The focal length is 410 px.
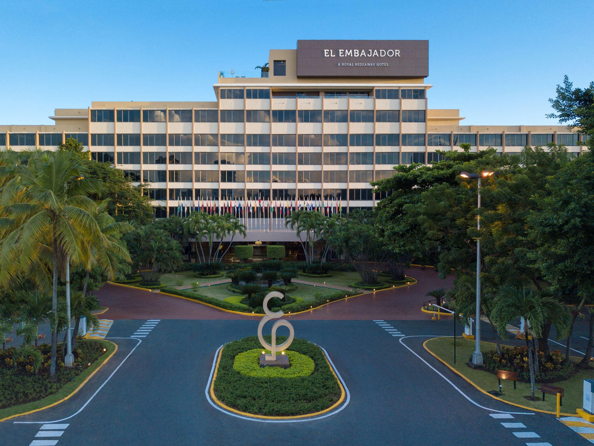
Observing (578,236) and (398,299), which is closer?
(578,236)

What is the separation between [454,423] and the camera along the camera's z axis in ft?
45.9

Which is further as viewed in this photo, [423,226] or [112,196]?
[112,196]

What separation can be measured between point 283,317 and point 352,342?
741 centimetres

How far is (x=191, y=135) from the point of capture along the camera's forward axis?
69000 millimetres

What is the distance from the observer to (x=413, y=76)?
7038 centimetres

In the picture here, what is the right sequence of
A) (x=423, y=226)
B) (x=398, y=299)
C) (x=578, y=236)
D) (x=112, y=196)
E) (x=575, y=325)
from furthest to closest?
(x=112, y=196)
(x=398, y=299)
(x=575, y=325)
(x=423, y=226)
(x=578, y=236)

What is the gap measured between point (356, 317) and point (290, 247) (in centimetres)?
3783

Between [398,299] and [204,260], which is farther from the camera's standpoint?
[204,260]

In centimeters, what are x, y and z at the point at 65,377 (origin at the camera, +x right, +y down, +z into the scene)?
(-1015, 677, 1781)

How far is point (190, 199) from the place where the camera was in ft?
229

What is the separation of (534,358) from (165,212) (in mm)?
61781

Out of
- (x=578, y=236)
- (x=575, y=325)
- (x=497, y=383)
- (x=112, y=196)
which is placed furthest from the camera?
(x=112, y=196)

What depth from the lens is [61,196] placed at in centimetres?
1789

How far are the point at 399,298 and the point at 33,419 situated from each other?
30.1 meters

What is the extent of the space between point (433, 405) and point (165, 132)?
6416 cm

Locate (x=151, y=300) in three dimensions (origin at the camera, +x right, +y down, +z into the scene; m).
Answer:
(-12.93, 6.84, 36.09)

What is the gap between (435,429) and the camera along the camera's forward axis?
13477mm

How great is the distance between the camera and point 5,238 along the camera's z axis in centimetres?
1653

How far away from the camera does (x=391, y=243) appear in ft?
88.8

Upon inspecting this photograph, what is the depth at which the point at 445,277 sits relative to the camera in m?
23.0

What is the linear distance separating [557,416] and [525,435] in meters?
2.23

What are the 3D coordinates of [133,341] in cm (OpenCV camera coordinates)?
(-960, 696, 2391)
